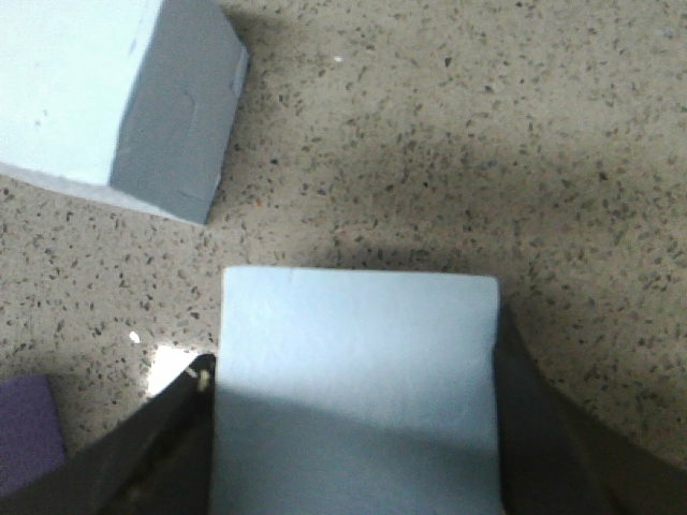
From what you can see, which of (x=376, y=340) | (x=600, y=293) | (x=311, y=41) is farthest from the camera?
(x=311, y=41)

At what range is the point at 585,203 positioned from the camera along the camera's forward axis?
0.163 meters

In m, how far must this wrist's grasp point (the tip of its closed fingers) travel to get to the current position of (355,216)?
0.068

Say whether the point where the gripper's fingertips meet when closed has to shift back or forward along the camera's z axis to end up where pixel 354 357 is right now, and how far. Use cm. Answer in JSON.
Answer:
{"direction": "back", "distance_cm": 2.0}

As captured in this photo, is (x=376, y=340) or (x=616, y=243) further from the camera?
(x=616, y=243)

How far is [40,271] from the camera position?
0.181 m

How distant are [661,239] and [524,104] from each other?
5.8 centimetres

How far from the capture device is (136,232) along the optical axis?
17.9 centimetres

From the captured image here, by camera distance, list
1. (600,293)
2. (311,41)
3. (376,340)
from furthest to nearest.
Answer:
(311,41), (600,293), (376,340)

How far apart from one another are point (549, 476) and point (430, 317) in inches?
1.26

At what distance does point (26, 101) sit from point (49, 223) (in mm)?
71

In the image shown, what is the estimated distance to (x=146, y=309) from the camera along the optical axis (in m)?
0.175

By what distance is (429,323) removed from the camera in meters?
0.099

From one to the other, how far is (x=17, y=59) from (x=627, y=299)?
0.175m

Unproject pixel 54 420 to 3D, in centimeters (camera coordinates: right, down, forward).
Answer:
(-9.1, 5.6, 17.1)

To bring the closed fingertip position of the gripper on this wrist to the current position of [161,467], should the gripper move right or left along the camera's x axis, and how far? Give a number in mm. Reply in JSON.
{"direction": "left", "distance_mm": 30}

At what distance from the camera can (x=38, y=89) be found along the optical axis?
123 mm

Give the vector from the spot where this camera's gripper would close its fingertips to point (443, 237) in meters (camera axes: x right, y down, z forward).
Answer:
(0.030, -0.034, 0.050)

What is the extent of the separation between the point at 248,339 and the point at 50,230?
0.120 meters

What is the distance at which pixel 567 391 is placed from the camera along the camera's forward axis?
0.516 ft

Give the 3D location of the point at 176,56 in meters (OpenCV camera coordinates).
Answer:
(-0.041, -0.048, 0.135)

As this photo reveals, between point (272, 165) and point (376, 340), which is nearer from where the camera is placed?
point (376, 340)

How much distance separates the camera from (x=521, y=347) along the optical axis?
0.341ft

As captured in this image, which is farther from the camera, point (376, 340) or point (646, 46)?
point (646, 46)

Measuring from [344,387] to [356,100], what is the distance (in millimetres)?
109

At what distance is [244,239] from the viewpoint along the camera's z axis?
175 mm

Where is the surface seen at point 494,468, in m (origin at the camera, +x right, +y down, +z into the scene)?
(0.028, 0.040, 0.095)
